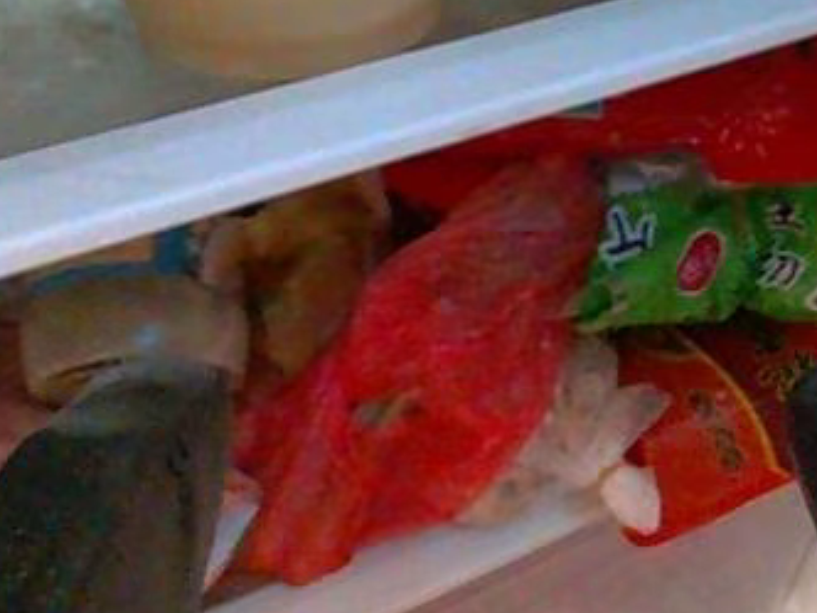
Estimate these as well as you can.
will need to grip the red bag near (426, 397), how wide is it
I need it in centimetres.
7.4
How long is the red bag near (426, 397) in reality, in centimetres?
17.5
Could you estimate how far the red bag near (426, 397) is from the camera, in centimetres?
33.5
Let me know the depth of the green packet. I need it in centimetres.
35.0
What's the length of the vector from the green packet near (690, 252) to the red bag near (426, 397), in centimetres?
10.5
